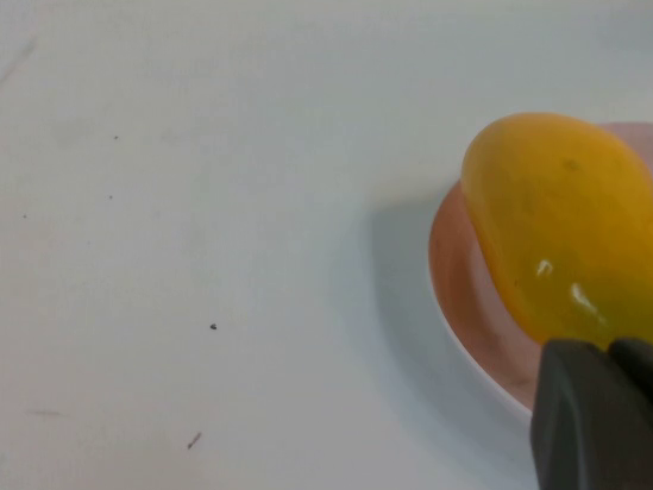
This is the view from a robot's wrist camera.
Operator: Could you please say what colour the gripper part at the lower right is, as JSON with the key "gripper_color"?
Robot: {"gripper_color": "black"}
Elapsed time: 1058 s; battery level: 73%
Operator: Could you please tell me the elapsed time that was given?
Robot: The elapsed time given is 1058 s.
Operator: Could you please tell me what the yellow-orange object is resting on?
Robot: The yellow-orange object is resting on a round pinkish plate.
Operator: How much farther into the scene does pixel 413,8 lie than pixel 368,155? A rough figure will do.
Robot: 119 millimeters
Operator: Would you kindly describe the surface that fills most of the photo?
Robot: It is a pale, whitish flat surface with a few small dark specks and marks.
